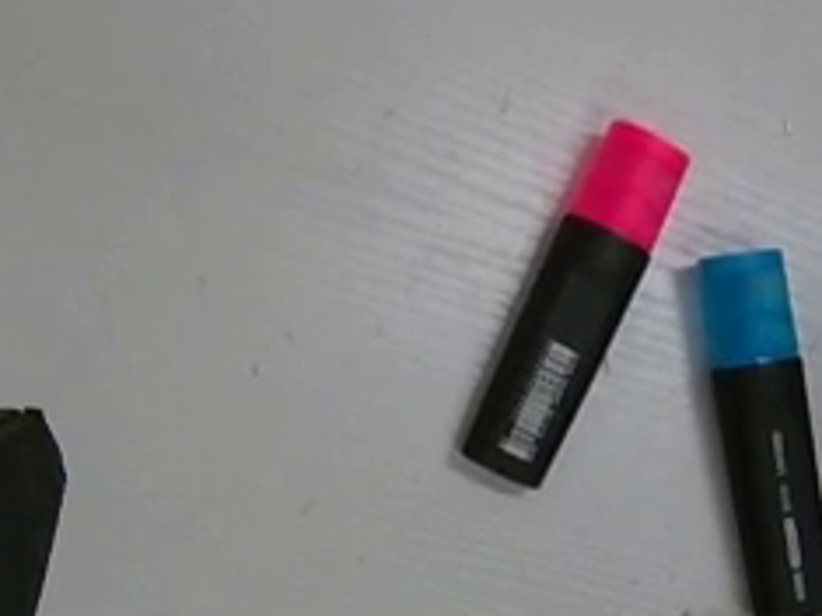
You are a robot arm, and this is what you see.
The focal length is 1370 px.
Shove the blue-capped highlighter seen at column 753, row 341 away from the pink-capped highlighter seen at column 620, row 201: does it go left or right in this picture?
right
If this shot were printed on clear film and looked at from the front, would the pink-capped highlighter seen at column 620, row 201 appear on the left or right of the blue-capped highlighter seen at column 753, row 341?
left
